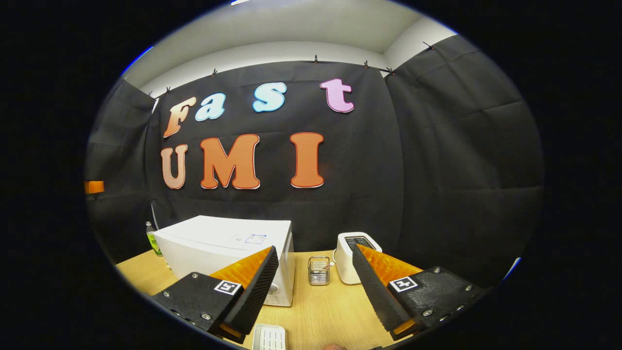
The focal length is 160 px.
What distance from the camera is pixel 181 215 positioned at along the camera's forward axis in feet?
2.13

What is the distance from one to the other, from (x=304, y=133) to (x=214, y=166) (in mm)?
495

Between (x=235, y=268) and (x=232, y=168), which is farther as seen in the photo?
(x=232, y=168)

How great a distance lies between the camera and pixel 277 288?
260 millimetres

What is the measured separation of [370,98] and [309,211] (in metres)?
0.81

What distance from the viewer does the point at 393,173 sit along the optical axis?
0.75 meters

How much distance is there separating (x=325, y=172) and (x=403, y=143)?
0.53 meters

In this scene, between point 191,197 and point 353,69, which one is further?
point 353,69

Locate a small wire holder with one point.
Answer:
(319, 270)

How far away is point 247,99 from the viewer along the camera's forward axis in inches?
27.45

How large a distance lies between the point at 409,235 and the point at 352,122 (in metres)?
0.77

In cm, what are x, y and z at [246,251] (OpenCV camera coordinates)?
(-13.9, 17.5, 27.5)

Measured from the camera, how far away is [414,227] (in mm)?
670

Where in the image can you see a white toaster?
(347, 255)

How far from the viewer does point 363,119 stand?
0.76m

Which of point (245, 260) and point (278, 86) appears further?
point (278, 86)

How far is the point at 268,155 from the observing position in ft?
2.29

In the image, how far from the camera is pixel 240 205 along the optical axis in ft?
2.23

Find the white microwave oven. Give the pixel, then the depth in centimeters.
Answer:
(228, 243), 30.3 centimeters

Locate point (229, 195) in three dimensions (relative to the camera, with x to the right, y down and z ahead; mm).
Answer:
(-403, 91, 679)
